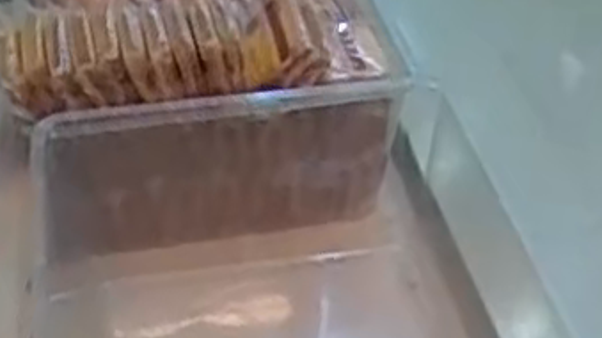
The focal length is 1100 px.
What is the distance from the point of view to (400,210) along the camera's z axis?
0.897 m

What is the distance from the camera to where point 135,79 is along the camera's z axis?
772 mm

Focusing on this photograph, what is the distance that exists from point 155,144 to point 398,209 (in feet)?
0.698

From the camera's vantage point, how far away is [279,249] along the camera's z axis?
88.1 centimetres

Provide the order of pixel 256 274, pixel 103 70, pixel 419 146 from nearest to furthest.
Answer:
pixel 103 70 < pixel 256 274 < pixel 419 146

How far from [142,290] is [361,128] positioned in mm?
214

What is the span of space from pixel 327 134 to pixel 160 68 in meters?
0.153

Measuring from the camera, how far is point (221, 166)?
0.851 meters

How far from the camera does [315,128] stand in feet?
2.791

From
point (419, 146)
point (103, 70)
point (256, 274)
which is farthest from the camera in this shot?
point (419, 146)

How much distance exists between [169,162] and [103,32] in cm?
11.0

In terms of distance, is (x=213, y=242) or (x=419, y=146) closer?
(x=213, y=242)

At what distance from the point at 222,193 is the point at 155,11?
151 millimetres

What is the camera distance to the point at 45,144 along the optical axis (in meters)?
0.743

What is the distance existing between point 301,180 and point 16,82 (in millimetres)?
259

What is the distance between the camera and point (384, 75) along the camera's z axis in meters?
0.812

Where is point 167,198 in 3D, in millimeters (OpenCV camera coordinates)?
(-105, 23, 867)

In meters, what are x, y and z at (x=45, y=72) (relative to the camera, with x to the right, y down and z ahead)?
(-0.178, -0.067, 0.767)

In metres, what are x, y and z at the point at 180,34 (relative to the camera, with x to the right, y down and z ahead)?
(-0.090, -0.099, 0.823)

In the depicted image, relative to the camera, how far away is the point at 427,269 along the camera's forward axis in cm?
85.4

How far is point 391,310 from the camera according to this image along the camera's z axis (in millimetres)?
814

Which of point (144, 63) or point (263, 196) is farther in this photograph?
point (263, 196)
